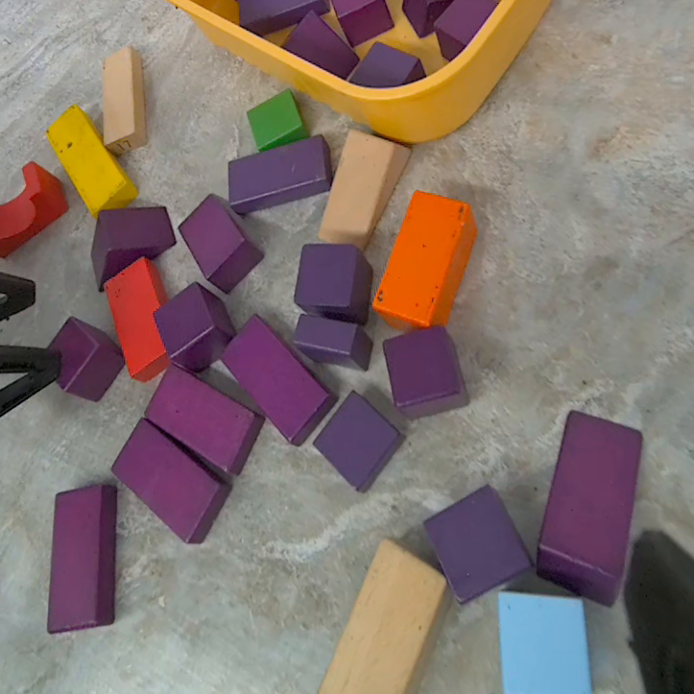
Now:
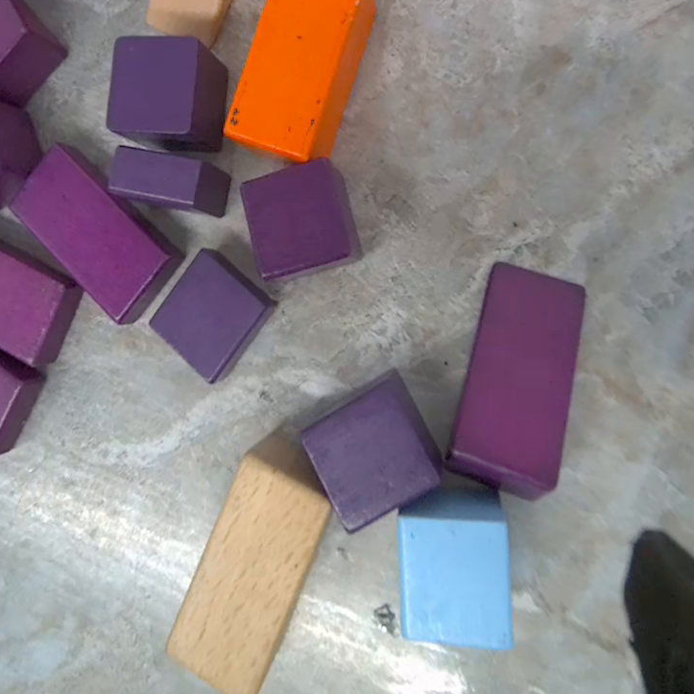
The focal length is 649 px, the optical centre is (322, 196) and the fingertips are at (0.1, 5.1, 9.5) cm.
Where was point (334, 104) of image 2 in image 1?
[448, 290]
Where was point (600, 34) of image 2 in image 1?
[639, 248]
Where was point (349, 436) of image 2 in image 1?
[459, 526]
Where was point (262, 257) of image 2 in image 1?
[397, 392]
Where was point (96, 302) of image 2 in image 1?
[275, 427]
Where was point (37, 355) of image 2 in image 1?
[231, 465]
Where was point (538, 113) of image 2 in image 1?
[596, 302]
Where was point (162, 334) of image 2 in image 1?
[322, 452]
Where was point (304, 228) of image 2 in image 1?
[428, 369]
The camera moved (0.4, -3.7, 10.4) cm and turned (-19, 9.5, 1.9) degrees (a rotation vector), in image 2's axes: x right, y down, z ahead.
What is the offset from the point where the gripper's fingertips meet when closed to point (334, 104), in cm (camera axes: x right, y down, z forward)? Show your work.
Match in image 1: (448, 290)
Lens distortion: small, but non-square pixels can throw off triangulation
Estimated depth: about 21.9 cm
Right of the camera: about 0.4 cm
Down from the camera: about -2.9 cm
From the fingertips = (right, down, depth) - fingertips = (0.4, -2.9, 21.9) - (0.1, 5.1, 9.5) = (0.3, -8.0, 12.4) cm
Between the fingers? no
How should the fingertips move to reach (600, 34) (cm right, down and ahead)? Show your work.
Match in image 1: (639, 248)
Lens distortion: small
With the camera's turn undone = (639, 248) rotated by (19, -9.5, -1.9) degrees = (519, 24)
Disparity in x = 519 - 600 = -81 px
Pixels from centre = 519 - 322 = 197 px
Depth = (focal length * move right - pixels from centre * move ahead) / disparity = (649 * 0.4 - 197 * 10.4) / (-81) = (259.6 - 2048.8) / (-81) = -1789.2 / (-81) = 22.1 cm
Right of the camera: about 9.5 cm
Down from the camera: about -5.2 cm
From the fingertips = (right, down, depth) - fingertips = (9.5, -5.2, 22.1) - (0.1, 5.1, 9.5) = (9.4, -10.3, 12.6) cm
Between the fingers? no
